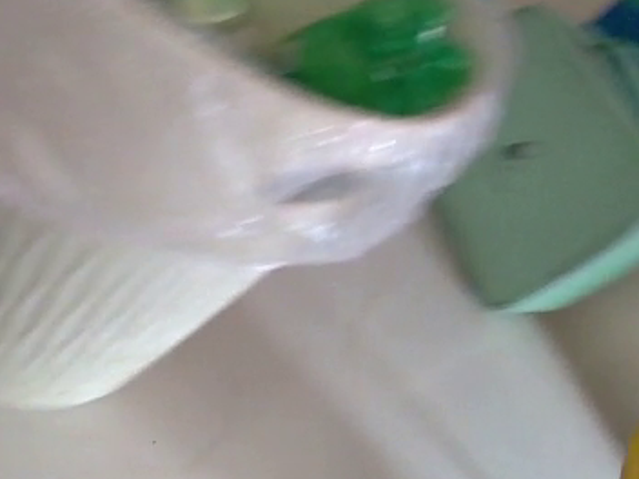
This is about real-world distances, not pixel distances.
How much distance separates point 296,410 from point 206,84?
0.38m

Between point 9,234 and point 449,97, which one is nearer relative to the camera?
point 9,234

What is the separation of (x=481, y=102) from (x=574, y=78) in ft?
1.40

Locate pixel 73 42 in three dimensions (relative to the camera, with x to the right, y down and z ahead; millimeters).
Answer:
(-70, -56, 195)

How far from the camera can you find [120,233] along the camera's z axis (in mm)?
242

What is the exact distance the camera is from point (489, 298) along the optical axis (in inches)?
29.15

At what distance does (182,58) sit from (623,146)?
53.3cm

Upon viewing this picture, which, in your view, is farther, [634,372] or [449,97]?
[634,372]

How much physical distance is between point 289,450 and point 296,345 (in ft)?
0.29

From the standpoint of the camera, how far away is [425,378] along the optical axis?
642mm

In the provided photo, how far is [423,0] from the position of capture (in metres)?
0.30

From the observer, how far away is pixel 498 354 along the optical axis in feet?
2.37

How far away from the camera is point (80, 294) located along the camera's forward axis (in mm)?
305

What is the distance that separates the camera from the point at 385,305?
0.66 m

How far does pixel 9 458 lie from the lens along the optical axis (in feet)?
1.30

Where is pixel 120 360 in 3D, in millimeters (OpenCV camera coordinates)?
(-107, 65, 379)

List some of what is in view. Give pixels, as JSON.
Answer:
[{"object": "clear liner", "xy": [33, 122]}]

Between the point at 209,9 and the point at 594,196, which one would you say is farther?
the point at 594,196
